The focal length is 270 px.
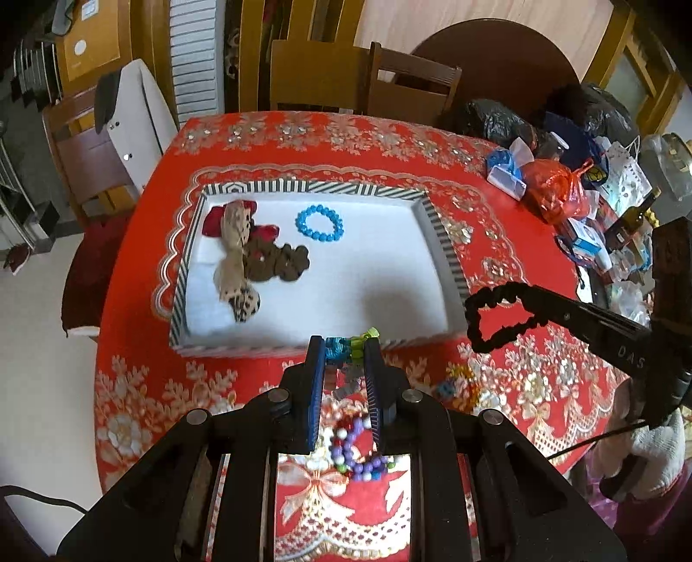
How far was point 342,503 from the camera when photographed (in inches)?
7.51

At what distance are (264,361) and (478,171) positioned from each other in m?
0.62

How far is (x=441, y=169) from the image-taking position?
0.51 metres

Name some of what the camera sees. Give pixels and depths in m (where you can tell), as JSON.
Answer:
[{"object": "striped white tray", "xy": [303, 187], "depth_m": 0.348}, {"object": "tissue pack", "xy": [506, 171], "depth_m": 0.495}, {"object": "blue bead bracelet", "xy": [320, 224]}, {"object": "red bag", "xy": [554, 190], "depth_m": 0.449}]

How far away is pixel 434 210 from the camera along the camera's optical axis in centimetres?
36.6

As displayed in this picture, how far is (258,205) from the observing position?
1.152 feet

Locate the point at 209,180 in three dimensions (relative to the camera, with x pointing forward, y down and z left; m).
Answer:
(0.370, -0.166, 0.215)

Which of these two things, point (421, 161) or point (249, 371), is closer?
point (249, 371)

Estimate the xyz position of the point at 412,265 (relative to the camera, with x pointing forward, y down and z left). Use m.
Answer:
(0.347, -0.023, -0.093)

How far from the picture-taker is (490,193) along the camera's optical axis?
1.657 ft

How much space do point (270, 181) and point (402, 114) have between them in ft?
2.68

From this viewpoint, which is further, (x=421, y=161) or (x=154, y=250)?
(x=421, y=161)

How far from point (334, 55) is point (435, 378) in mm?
1023

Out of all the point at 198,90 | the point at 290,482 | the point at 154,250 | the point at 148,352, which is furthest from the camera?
the point at 198,90

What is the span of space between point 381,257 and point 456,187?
0.28m

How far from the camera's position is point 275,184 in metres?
0.34

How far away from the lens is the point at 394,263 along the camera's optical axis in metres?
0.34

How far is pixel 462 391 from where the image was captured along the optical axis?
0.27 metres
